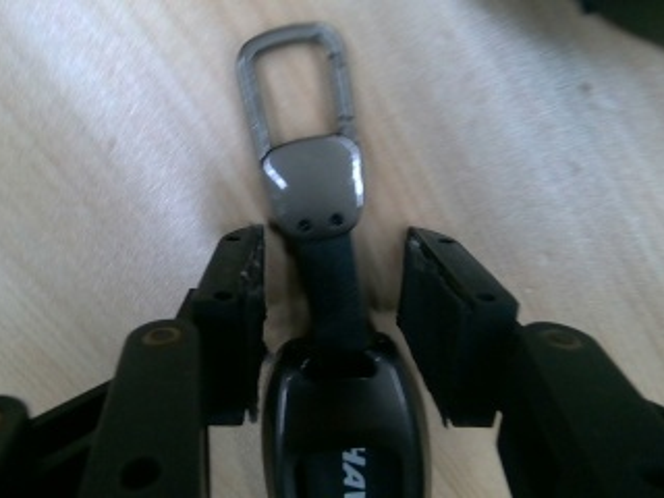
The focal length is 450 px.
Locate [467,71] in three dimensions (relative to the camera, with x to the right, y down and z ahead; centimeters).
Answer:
(2.8, -3.7, 9.7)

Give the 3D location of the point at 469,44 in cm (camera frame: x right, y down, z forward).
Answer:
(2.8, -4.2, 9.5)

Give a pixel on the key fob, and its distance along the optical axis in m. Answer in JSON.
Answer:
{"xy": [326, 281], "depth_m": 0.087}

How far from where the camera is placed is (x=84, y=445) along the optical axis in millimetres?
57

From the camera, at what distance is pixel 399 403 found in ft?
0.283

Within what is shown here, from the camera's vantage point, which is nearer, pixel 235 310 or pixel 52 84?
pixel 235 310

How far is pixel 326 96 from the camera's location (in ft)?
0.316

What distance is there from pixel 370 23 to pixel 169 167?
5.2cm

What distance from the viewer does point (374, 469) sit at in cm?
8.5

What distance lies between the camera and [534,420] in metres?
0.063

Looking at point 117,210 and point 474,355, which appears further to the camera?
point 117,210

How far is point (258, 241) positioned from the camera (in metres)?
0.089

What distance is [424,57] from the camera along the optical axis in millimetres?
95

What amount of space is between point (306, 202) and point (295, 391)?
1.42 inches

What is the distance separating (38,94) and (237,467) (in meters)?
0.107

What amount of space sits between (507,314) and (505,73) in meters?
0.055

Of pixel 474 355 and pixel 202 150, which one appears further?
pixel 202 150

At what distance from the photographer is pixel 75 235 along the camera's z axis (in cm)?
10.2
